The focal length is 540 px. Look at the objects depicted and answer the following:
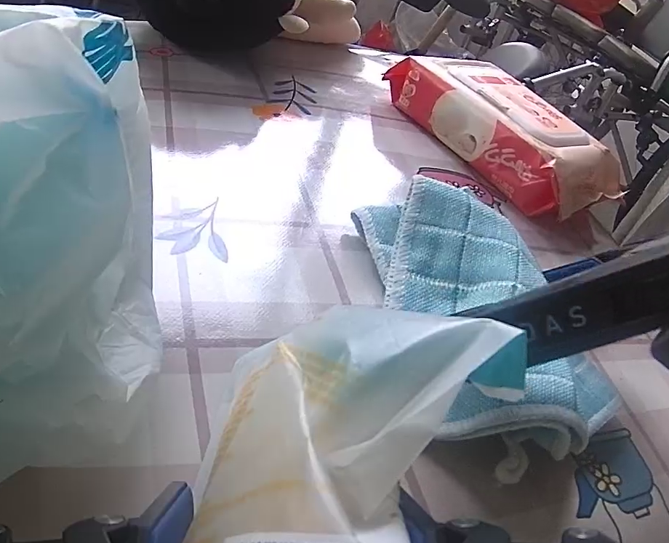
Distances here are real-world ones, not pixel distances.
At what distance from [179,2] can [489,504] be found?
367 mm

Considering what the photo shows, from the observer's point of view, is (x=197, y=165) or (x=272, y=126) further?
(x=272, y=126)

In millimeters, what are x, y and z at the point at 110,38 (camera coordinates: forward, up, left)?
(123, 63, 55)

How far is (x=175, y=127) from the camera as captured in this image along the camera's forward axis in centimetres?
32.0

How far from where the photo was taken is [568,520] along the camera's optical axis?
0.624 feet

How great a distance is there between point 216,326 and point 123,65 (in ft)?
0.375

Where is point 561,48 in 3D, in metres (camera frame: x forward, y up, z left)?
(1.284, 0.619, -0.608)

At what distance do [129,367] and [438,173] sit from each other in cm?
28.2

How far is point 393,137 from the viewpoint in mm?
402

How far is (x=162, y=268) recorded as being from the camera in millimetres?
231

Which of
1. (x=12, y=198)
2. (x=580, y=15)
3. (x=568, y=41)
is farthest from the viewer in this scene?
(x=568, y=41)

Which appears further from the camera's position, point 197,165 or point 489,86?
point 489,86

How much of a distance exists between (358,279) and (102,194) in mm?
174

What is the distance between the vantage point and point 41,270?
10.4 cm

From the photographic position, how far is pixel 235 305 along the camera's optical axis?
0.228 m

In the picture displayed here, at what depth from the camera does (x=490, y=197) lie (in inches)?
14.80

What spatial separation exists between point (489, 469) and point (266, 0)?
13.81 inches

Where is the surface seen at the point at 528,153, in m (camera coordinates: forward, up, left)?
(0.357, 0.086, -0.134)

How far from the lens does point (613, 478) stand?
21.5cm

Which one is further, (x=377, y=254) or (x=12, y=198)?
(x=377, y=254)

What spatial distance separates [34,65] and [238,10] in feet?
1.026

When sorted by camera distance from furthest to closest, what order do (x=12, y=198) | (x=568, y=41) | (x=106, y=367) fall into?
(x=568, y=41) → (x=106, y=367) → (x=12, y=198)

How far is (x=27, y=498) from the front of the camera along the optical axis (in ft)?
0.454
